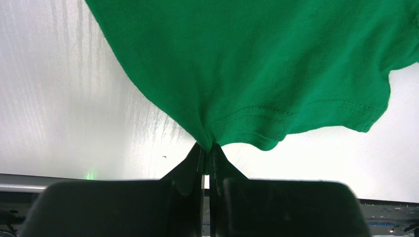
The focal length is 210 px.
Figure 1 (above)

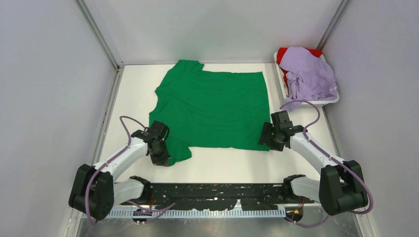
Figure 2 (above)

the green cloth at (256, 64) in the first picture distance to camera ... 11.9 centimetres.
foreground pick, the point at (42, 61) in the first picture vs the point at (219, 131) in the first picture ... The point at (42, 61) in the first picture.
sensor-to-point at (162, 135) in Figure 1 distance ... 15.4 centimetres.
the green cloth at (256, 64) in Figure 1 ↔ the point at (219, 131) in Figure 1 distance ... 5.2 centimetres.
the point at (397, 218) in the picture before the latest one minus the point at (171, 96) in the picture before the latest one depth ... 21.5 centimetres.
